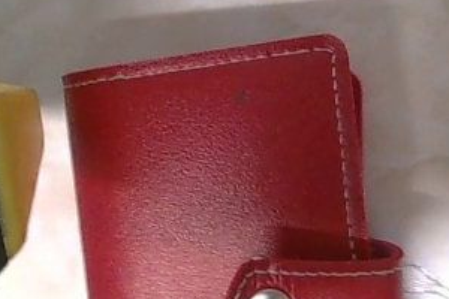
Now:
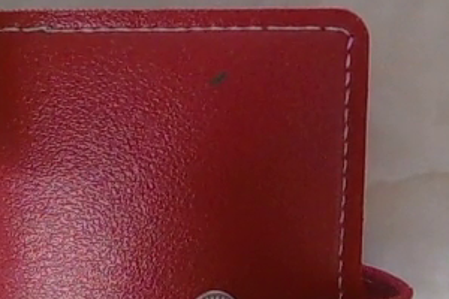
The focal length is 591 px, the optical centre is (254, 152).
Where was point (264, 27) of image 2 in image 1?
[268, 55]
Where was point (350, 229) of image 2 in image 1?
[351, 202]
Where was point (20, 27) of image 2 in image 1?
[107, 78]
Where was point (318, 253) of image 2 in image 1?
[327, 223]
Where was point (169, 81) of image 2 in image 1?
[204, 103]
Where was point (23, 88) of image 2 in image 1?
[111, 119]
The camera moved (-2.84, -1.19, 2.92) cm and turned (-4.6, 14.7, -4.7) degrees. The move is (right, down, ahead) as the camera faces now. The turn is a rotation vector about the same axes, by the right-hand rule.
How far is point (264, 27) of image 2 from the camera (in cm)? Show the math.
Match in image 1: (268, 55)
Lens distortion: small
With the camera's turn undone = (268, 55) rotated by (4.6, -14.7, 4.7) degrees = (123, -3)
Parallax in x = 123 - 264 = -141 px
Pixels from centre = 123 - 254 = -131 px
Depth = (focal length * move right - pixels from centre * move ahead) / parallax = (591 * (-2.84) - (-131) * 2.92) / (-141) = (-1678.44 - (-382.52)) / (-141) = -1295.92 / (-141) = 9.2 cm
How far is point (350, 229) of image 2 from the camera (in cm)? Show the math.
Match in image 1: (351, 202)
Lens distortion: small
With the camera's turn undone = (351, 202) rotated by (4.6, -14.7, 4.7) degrees = (196, 155)
Parallax in x = 196 - 350 = -154 px
Pixels from centre = 196 - 254 = -58 px
Depth = (focal length * move right - pixels from centre * move ahead) / parallax = (591 * (-2.84) - (-58) * 2.92) / (-154) = (-1678.44 - (-169.36)) / (-154) = -1509.08 / (-154) = 9.8 cm
